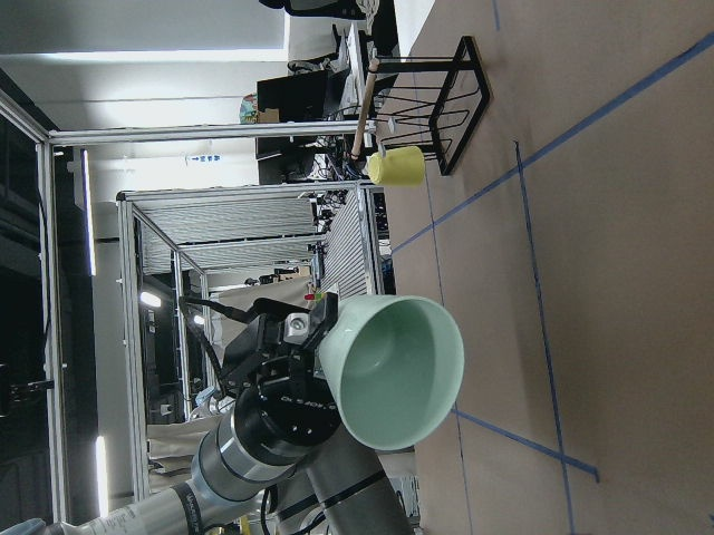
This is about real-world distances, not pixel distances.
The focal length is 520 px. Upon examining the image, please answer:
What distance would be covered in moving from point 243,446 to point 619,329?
40.4 centimetres

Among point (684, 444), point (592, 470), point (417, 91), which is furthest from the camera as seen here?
point (417, 91)

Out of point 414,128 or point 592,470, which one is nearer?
point 592,470

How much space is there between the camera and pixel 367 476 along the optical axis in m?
0.497

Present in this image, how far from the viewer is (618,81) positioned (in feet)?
1.694

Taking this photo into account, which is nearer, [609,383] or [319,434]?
[319,434]

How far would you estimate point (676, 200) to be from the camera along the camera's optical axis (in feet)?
1.506

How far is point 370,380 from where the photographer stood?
42.9cm

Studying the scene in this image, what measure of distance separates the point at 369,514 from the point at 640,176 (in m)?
0.416

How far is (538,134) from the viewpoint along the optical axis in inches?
26.47

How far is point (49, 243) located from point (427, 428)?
131.4cm

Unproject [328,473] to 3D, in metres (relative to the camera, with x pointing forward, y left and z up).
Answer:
(0.491, 0.028, -0.198)

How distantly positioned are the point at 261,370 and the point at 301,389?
36 millimetres

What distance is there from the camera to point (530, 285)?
730mm

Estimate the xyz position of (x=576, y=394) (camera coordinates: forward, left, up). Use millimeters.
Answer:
(646, -273, -161)

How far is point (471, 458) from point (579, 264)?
1.849 feet

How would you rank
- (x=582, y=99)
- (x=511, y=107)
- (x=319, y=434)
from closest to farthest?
(x=319, y=434)
(x=582, y=99)
(x=511, y=107)

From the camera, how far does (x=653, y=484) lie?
1.715 feet

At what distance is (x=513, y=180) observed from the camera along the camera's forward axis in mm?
748

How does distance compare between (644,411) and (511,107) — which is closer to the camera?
(644,411)

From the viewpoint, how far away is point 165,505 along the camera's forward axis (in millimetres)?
493

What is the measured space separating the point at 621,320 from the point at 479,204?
373 mm

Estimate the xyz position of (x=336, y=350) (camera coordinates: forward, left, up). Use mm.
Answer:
(357, 15, -59)
